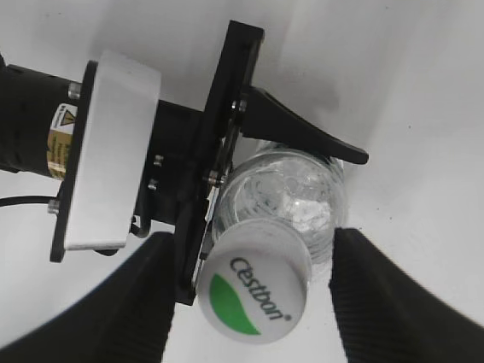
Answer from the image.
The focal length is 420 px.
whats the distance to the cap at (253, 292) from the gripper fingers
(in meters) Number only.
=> 0.040
